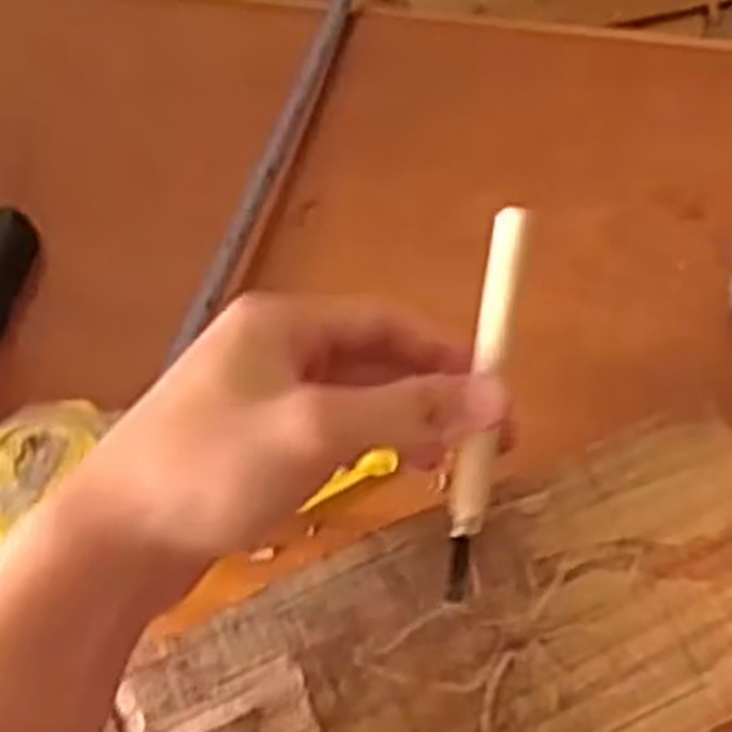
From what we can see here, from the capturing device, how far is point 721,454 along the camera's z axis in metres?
0.388

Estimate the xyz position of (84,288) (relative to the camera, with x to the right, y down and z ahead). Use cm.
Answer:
(-12.7, -3.4, 53.7)

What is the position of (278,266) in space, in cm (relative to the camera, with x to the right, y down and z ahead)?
(-3.7, -4.3, 50.9)

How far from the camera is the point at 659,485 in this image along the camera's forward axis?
387mm

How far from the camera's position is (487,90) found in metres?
0.560

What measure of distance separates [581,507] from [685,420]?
5.1cm

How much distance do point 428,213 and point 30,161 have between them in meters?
0.191

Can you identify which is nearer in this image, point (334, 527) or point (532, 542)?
point (532, 542)

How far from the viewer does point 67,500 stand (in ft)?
1.023

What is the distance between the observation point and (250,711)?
368 mm

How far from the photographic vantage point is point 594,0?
0.741 meters

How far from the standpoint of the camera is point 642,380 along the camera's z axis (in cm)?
46.2

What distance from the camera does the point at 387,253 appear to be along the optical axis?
1.681 ft

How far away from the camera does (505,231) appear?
35.7 cm

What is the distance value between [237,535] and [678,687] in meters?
0.150

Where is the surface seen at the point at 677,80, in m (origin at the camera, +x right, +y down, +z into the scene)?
(0.152, -0.138, 0.541)

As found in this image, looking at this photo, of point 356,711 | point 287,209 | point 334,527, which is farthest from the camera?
point 287,209

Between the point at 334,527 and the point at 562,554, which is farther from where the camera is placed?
the point at 334,527

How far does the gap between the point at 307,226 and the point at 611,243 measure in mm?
139

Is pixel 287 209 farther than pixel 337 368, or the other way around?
pixel 287 209

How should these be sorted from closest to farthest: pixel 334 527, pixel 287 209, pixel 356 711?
pixel 356 711 → pixel 334 527 → pixel 287 209

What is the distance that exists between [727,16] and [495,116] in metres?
0.275

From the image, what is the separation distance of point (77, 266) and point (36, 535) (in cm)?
25.7
